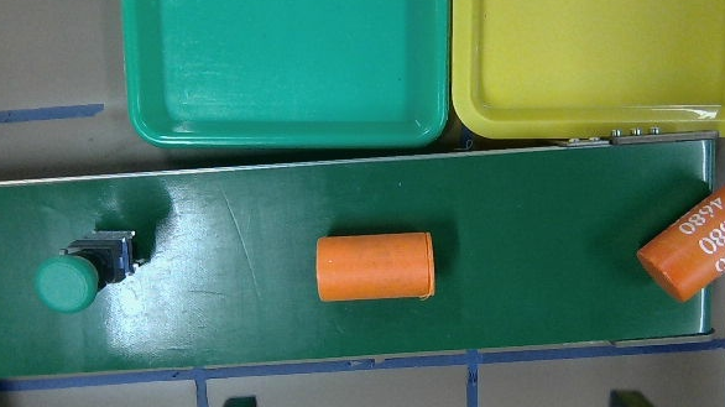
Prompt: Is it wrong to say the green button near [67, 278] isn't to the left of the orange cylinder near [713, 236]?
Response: Yes

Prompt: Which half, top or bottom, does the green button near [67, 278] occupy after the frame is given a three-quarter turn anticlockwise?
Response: Top

